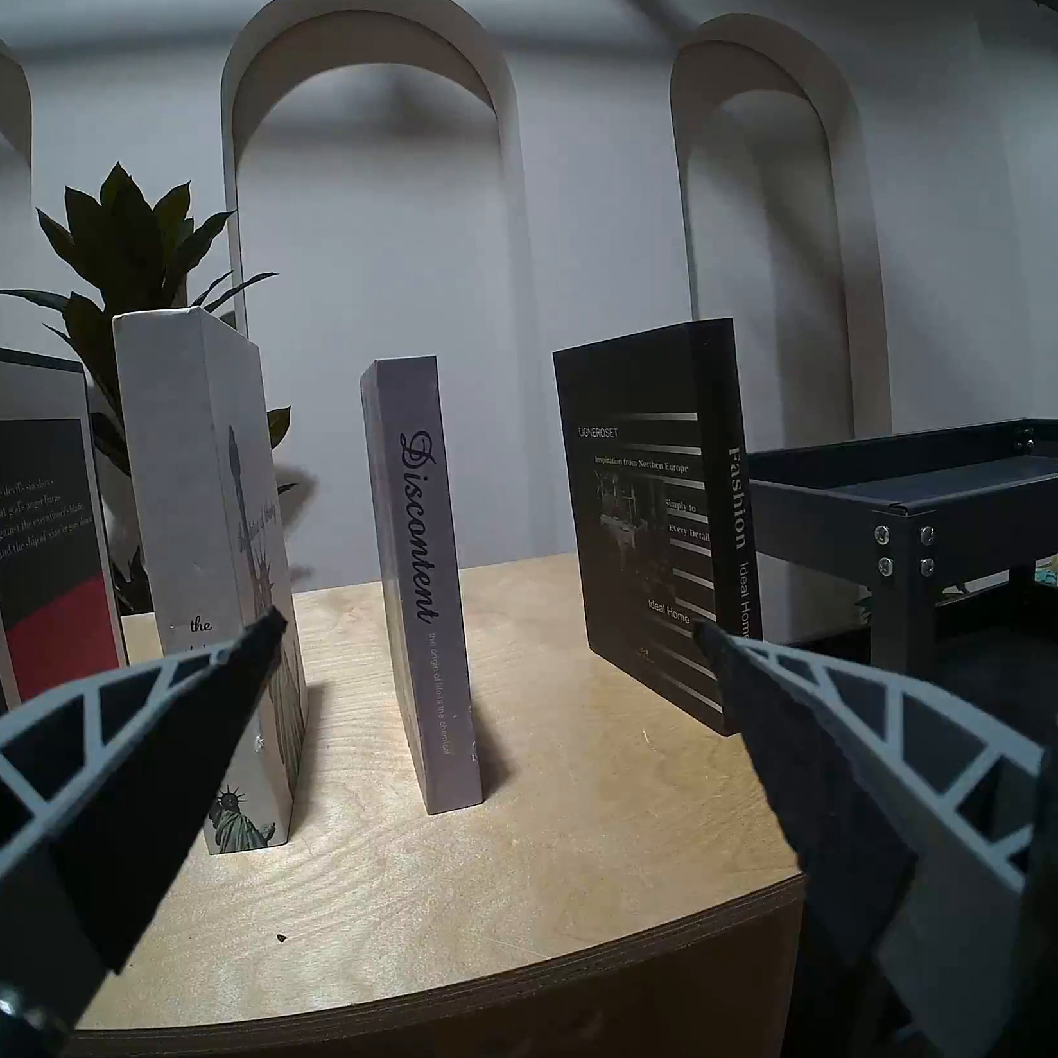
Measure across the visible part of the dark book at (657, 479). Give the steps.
Physical span: about 24.7 cm
Endpoints: (642, 332), (682, 708)
Apparent span = sqrt((682 - 642)^2 + (708 - 332)^2) = 378 px
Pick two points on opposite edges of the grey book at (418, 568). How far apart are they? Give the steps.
Physical span: about 23.8 cm
Endpoints: (396, 358), (445, 810)
Apparent span = sqrt((445 - 396)^2 + (810 - 358)^2) = 455 px
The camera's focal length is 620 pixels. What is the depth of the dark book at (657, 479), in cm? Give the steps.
Depth = focal length * physical span / apparent span = 620 * 24.7 / 378 = 40.5 cm
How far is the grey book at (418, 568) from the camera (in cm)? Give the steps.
Depth = focal length * physical span / apparent span = 620 * 23.8 / 455 = 32.4 cm
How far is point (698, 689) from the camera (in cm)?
38.6
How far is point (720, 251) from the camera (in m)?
2.09
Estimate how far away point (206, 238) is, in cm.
130.8
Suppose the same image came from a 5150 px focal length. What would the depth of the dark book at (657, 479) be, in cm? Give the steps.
Depth = focal length * physical span / apparent span = 5150 * 24.7 / 378 = 336.5 cm
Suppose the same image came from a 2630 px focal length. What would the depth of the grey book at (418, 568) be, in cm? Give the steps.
Depth = focal length * physical span / apparent span = 2630 * 23.8 / 455 = 137.6 cm
